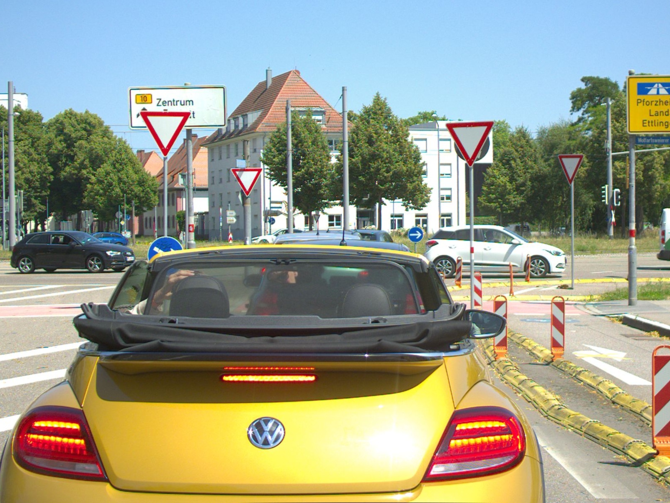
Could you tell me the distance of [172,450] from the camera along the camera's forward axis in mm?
4279

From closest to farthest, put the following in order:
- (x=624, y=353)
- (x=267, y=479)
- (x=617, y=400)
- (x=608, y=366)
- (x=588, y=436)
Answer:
1. (x=267, y=479)
2. (x=588, y=436)
3. (x=617, y=400)
4. (x=608, y=366)
5. (x=624, y=353)

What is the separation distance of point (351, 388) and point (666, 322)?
1830 centimetres

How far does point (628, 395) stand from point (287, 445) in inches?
347

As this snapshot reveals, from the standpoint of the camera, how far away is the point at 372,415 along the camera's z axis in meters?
4.33

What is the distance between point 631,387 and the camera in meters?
14.1

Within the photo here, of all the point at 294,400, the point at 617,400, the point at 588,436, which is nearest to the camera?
the point at 294,400

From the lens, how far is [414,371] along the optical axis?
14.6 feet

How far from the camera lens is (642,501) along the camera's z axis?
8168 millimetres

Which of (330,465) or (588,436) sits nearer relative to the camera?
(330,465)

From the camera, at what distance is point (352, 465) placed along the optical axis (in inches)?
165

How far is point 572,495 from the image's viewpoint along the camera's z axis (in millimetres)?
8306

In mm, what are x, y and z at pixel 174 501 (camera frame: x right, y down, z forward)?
(-465, 720, 4168)

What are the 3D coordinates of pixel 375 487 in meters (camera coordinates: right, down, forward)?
(0.12, 0.68, 4.18)

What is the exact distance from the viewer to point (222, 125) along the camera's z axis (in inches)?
1077

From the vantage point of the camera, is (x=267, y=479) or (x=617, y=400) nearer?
(x=267, y=479)

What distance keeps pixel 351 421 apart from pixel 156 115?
23.4 metres

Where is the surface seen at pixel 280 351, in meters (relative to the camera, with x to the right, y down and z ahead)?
(-0.18, 0.32, 4.67)

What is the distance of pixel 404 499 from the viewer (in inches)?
165

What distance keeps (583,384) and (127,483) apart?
1058cm

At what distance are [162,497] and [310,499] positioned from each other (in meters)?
0.43

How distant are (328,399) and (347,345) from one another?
0.91ft
